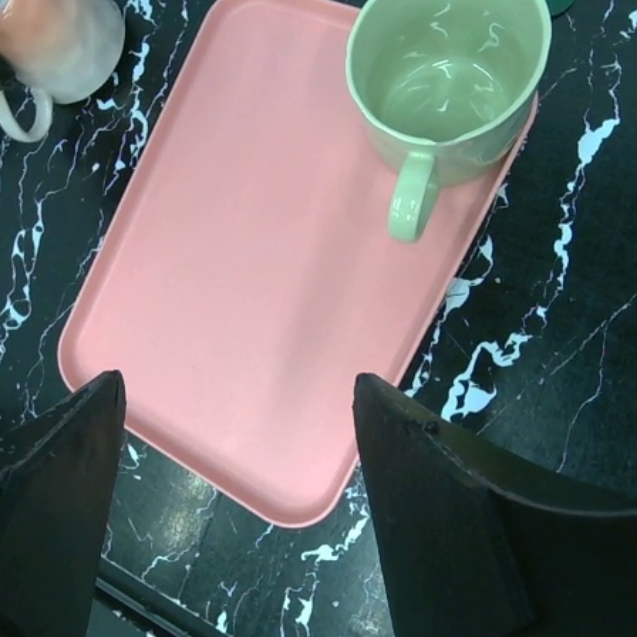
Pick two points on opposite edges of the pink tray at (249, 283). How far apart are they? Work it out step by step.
Actual span ~ 21.8 cm
Edges: (134, 175), (429, 323)
Span in pixels = sqrt((429 - 134)**2 + (323 - 175)**2) = 330 px
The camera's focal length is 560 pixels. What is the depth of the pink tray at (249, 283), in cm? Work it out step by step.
Distance = focal length * actual span / span in pixels = 560 * 21.8 / 330 = 37.0 cm
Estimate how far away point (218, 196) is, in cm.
37.3
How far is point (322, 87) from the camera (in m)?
0.354
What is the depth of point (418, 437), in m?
0.096
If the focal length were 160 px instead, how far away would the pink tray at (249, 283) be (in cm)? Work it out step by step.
Distance = focal length * actual span / span in pixels = 160 * 21.8 / 330 = 10.6 cm
